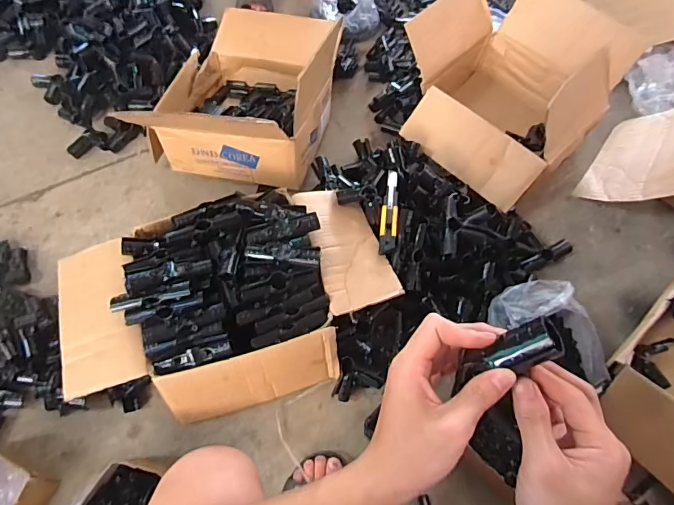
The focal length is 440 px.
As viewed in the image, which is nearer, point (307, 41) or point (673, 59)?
point (307, 41)

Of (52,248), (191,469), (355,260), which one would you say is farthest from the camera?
(52,248)

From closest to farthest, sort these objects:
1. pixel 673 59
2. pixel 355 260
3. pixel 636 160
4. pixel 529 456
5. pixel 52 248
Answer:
pixel 529 456
pixel 355 260
pixel 52 248
pixel 636 160
pixel 673 59

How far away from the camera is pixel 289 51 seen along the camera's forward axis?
111.0 cm

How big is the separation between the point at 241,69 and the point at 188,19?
0.281 metres

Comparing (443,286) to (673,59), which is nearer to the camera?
(443,286)

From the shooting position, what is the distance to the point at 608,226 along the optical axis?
3.357 feet

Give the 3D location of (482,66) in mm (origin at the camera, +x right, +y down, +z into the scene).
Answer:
(391, -502, 1186)

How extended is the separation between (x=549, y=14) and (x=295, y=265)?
88.3cm

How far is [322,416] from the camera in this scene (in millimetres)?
814

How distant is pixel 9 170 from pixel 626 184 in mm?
1434

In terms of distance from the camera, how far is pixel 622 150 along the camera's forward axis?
1099 millimetres

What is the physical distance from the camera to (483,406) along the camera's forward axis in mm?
313

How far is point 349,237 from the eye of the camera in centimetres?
85.3

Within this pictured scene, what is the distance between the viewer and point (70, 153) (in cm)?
106.7

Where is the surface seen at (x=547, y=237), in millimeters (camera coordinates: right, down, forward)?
(484, -34, 1017)

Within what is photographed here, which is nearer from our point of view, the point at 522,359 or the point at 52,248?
the point at 522,359

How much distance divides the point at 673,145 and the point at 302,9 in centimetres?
104.3

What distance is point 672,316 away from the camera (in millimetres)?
813

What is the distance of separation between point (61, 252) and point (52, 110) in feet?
1.393

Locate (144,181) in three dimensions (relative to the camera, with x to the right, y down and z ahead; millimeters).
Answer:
(-457, -169, 1044)

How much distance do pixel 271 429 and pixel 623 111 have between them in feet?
3.945

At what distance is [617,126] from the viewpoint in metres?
1.156
